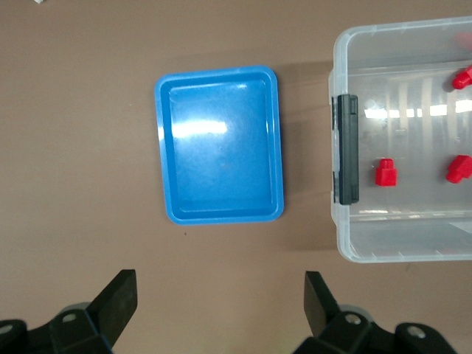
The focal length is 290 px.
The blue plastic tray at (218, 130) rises 1.1 inches from the tabletop.
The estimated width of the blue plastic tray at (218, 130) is 10.4 inches.
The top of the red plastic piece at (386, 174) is 1.6 inches above the tabletop.
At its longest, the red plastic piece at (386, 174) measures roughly 2.3 inches.
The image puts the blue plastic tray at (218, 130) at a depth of 25.3 inches.
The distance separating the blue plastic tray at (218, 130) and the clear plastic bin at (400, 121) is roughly 15.4 inches.
